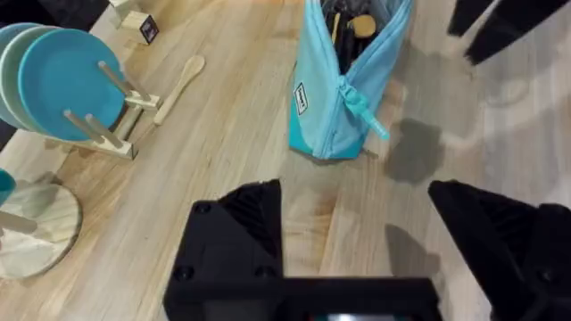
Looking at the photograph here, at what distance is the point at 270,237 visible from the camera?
0.465ft

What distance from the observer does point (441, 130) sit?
0.360 m

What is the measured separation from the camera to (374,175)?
34.3 centimetres

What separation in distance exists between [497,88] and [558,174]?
0.114 m

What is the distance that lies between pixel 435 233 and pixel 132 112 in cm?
36.8

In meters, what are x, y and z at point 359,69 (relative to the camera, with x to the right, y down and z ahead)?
(0.069, -0.085, 0.291)

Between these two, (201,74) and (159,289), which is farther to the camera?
(201,74)

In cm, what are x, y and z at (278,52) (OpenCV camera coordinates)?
(-0.5, -14.8, 43.0)

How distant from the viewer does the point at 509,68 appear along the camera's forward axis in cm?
38.8

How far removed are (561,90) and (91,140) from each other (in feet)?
1.765

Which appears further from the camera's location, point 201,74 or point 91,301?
point 201,74

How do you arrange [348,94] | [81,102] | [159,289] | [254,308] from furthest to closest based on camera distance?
[81,102], [159,289], [348,94], [254,308]

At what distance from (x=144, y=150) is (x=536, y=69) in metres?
0.472

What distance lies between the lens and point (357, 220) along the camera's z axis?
1.062 ft

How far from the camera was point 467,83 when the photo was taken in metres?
0.384

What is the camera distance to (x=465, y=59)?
0.399 metres

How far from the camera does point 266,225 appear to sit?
0.151 m
